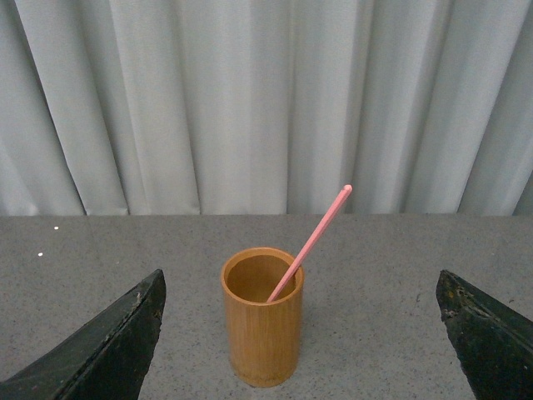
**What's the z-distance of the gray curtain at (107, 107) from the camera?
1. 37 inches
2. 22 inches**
2.

